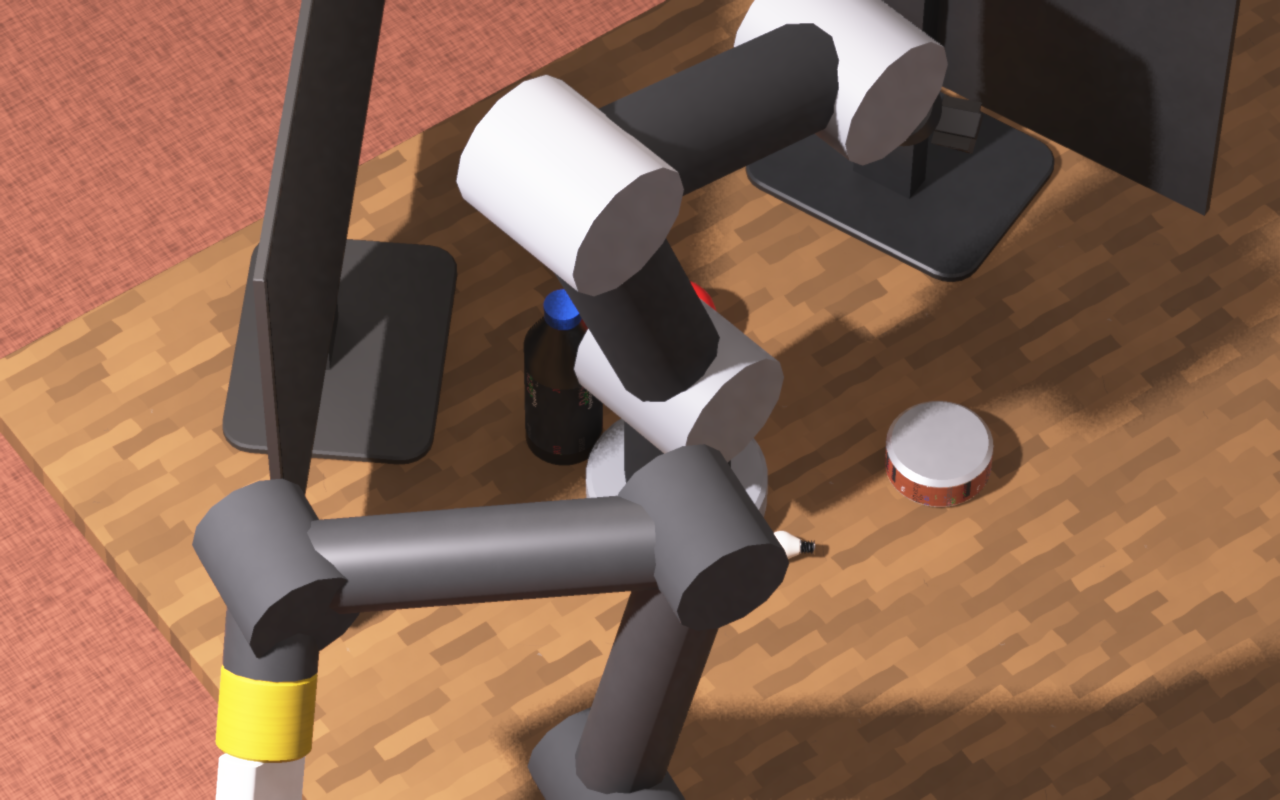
How far apart are the can at pixel 938,453 and the bottle at pixel 558,388 in real space, point to point (meters)? Number only.
Answer:
0.31
Estimate depth: the bottle at pixel 558,388. Give it in meters. Number only.
Answer:
4.08
Give an estimate of the distance between the monitor at pixel 1049,83 and the spot at pixel 348,496. Give it in meters. Number only.
Answer:
0.65
How far into the scene is the spot at pixel 1219,663, counting from the camera (meters)? Number only.
Answer:
4.06
Give me the range from the camera to the can at pixel 938,453. Give it in meters. Number only.
Answer:
4.13
What is the depth value of the monitor at pixel 1049,83 (meters)? Number only.
Answer:
4.15
How far off is the spot at pixel 406,442 from whoever took this picture (meters)? Number only.
Answer:
4.17
